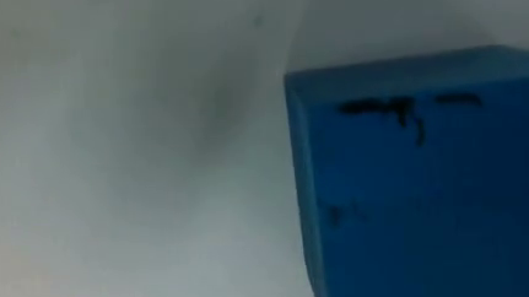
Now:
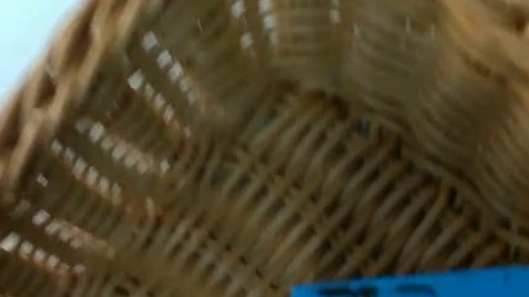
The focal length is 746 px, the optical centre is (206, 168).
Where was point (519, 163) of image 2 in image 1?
out of view
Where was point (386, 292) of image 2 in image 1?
moved
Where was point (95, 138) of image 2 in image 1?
out of view
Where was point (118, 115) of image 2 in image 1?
out of view
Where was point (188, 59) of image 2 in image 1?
out of view
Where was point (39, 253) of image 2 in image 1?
out of view
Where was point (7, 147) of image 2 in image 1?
out of view
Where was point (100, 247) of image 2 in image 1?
out of view
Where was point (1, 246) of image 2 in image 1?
out of view
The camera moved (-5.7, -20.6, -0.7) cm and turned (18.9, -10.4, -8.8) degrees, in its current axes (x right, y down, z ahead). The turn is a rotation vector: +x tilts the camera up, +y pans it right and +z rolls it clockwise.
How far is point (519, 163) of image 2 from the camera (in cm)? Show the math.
In image 1: out of view, so can't triangulate
Estimated depth ≈ 17.7 cm
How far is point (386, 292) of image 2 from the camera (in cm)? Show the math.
In image 1: it moved, so can't triangulate
Estimated depth ≈ 15.2 cm
